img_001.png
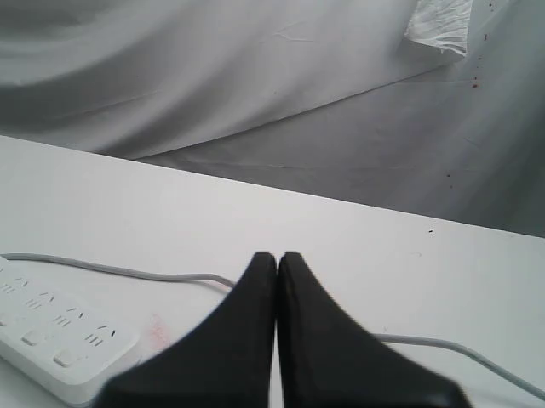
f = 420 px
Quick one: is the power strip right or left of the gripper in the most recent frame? left
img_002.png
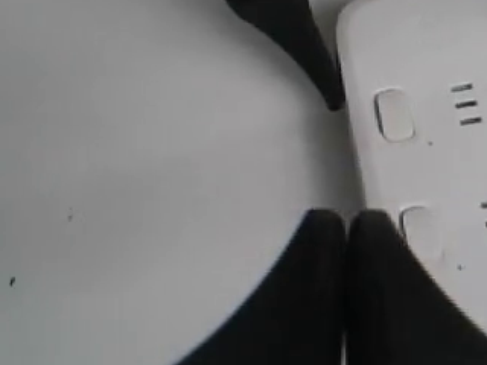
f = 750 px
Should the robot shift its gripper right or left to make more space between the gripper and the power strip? left
